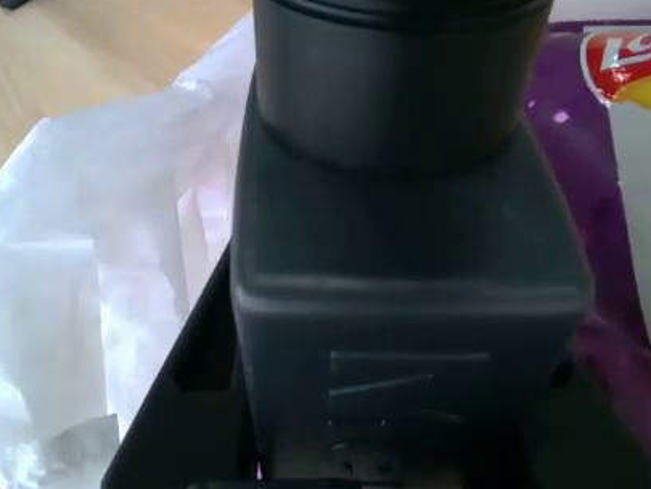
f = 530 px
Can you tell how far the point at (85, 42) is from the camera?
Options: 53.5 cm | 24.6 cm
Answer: 53.5 cm
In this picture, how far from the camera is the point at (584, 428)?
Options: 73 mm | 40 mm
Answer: 73 mm
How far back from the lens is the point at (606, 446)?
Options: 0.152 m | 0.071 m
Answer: 0.071 m
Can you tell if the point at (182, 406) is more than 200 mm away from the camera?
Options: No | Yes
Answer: No
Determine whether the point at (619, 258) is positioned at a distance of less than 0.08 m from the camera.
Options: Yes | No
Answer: No
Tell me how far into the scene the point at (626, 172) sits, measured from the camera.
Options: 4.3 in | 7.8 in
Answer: 4.3 in
